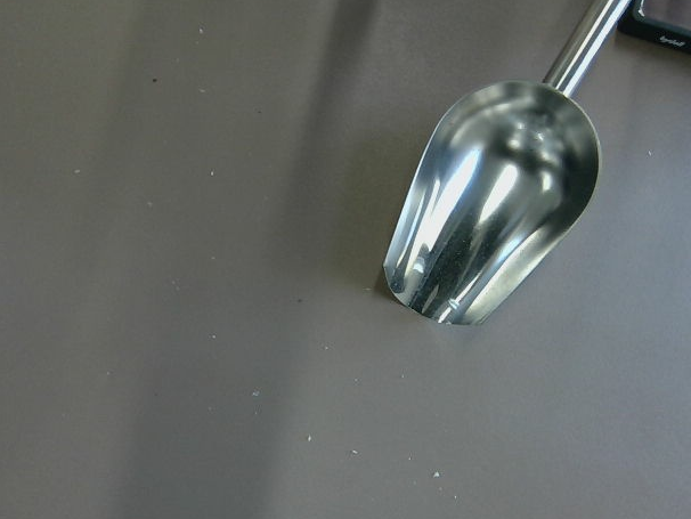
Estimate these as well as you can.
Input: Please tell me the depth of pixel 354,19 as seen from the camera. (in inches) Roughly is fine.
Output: 13 in
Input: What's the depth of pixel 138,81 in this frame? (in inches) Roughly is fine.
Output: 13 in
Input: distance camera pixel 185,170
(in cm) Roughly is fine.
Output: 33 cm
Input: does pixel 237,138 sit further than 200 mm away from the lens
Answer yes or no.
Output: yes
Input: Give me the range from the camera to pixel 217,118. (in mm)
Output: 330 mm
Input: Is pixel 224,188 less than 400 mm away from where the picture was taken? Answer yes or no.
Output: yes
